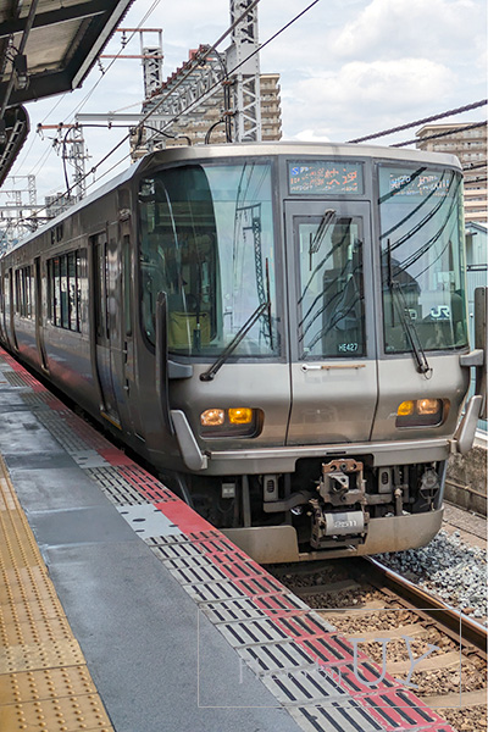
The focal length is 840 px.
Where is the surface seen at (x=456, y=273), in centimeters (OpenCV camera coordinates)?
(162, -70, 640)

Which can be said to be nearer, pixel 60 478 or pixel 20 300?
pixel 60 478

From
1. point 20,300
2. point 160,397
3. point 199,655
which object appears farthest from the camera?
point 20,300

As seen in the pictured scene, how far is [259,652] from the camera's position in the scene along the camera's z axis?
3.45 metres

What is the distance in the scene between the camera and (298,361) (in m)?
5.93

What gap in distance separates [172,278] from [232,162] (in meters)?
0.92

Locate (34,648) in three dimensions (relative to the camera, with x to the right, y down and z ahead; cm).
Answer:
(-87, 117, 348)

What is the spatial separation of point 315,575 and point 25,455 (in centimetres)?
276

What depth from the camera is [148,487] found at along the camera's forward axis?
623 cm

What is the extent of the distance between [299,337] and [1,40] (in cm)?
541

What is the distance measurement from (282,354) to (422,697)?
7.82ft

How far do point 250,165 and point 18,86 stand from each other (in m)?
4.23

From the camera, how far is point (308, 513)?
6191 millimetres

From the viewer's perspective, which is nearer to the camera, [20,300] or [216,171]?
[216,171]

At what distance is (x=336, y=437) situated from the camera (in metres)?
6.12

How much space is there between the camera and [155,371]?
19.9ft

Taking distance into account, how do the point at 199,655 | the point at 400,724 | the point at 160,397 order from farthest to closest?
the point at 160,397, the point at 199,655, the point at 400,724

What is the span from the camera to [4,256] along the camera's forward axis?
20.2m

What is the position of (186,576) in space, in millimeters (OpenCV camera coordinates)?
(-301, 1091, 4355)

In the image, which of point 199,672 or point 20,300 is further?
point 20,300

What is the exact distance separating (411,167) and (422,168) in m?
0.09

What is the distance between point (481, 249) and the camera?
14.3m

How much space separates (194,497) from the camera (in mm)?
6363
